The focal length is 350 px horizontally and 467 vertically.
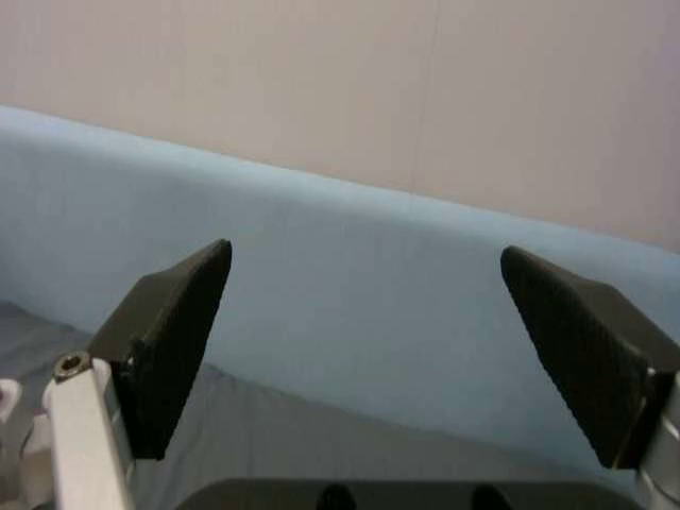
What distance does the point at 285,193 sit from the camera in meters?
0.744

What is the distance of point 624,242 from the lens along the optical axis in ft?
2.284

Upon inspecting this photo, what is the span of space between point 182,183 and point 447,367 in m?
0.669

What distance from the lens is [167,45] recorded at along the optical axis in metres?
0.779

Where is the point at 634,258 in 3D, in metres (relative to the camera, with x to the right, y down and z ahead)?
(0.590, 0.001, 0.678)

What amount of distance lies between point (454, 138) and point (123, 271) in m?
0.815

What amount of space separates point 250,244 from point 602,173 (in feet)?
2.576

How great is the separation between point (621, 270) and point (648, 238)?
15.1 centimetres

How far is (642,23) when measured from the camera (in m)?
0.670

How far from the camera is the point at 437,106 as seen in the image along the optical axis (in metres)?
0.755

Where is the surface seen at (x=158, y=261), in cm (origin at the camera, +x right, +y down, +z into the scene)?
(-42.1, 0.7, 81.0)

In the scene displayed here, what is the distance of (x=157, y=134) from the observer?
832 millimetres

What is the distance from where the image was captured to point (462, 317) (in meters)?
0.736

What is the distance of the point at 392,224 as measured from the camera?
0.725 metres

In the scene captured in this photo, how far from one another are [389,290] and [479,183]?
0.927 feet

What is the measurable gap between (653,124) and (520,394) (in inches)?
19.61

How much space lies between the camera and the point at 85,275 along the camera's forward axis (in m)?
0.850

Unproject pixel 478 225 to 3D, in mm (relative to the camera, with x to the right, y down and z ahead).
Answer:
(292, -50, 710)
